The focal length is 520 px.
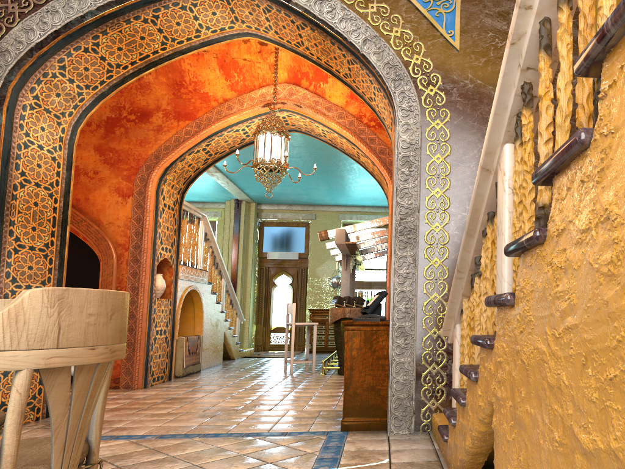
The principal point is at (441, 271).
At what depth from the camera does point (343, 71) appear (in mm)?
5882

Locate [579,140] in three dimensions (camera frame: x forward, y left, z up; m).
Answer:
(1.30, -0.35, 0.33)

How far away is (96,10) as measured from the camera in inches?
193

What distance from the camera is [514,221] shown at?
91.3 inches

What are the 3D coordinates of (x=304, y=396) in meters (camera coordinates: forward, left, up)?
(7.07, 1.79, -1.69)

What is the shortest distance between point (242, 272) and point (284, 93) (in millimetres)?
8138

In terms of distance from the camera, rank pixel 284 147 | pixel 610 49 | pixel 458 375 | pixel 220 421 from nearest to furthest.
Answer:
pixel 610 49, pixel 458 375, pixel 220 421, pixel 284 147

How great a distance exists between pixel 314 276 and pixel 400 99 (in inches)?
446

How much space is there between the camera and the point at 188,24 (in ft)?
18.4

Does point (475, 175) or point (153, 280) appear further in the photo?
point (153, 280)

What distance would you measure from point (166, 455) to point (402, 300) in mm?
2275

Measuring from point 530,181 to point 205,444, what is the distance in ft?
12.2

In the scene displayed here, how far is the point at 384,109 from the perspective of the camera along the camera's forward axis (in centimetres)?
570

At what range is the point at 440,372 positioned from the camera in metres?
4.98

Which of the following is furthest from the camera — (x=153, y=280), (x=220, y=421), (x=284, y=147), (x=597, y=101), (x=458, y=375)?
(x=153, y=280)

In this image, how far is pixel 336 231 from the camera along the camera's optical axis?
901 centimetres

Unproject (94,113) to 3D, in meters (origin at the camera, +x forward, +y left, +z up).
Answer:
(7.91, 5.27, 2.40)

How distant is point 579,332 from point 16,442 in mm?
1449

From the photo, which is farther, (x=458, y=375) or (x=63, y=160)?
(x=63, y=160)

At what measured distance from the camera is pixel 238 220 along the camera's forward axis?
15.0m

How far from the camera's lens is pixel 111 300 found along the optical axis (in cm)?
156

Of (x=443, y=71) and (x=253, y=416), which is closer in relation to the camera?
(x=443, y=71)

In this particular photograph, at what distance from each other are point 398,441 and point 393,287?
1.38 meters
